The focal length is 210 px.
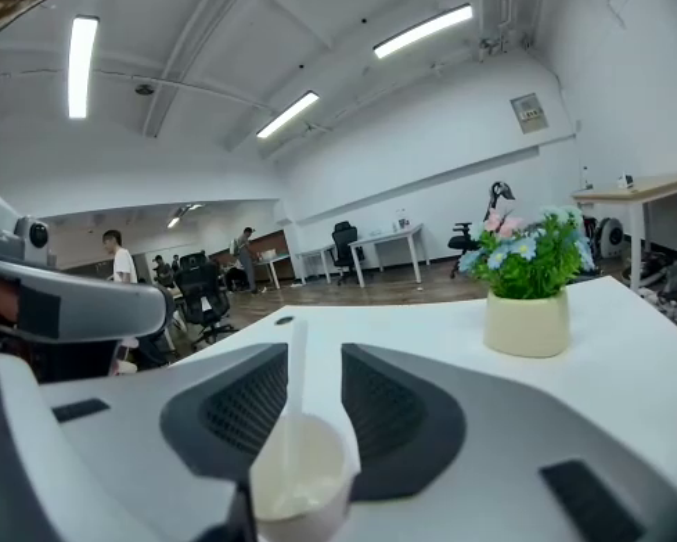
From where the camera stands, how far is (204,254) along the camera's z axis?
217.5cm

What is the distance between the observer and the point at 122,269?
1413 mm

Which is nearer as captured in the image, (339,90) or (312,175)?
(339,90)

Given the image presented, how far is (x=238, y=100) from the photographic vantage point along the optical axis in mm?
2163

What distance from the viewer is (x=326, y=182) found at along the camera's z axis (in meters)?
4.194

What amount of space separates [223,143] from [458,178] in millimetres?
4582

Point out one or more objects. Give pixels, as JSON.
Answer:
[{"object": "cup", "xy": [305, 496]}]

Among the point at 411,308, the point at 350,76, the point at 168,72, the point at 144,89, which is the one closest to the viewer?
the point at 411,308

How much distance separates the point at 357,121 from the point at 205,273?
12.349 feet

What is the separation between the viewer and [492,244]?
0.842 ft

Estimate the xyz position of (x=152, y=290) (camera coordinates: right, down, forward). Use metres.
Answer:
(-0.090, 0.013, 0.080)

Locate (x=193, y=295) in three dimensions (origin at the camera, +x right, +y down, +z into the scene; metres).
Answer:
(-1.694, 0.343, 2.126)

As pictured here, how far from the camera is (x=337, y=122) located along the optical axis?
142.03 inches

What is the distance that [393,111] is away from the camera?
10.141 feet

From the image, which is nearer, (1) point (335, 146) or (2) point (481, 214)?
(2) point (481, 214)

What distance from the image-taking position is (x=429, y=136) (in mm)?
3000

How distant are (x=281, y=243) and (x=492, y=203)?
4572mm

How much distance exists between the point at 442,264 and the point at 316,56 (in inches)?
152.55
